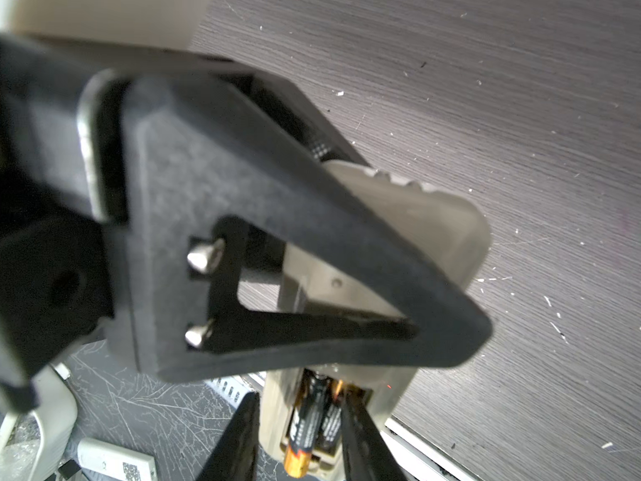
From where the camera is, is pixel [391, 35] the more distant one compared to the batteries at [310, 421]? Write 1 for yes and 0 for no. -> 1
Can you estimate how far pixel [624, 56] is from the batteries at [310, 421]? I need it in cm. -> 31.3 centimeters
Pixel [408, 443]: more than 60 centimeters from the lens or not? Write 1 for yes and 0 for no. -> 0
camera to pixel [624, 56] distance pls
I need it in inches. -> 8.7 inches
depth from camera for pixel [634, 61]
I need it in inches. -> 8.6 inches
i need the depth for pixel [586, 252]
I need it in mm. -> 240 millimeters
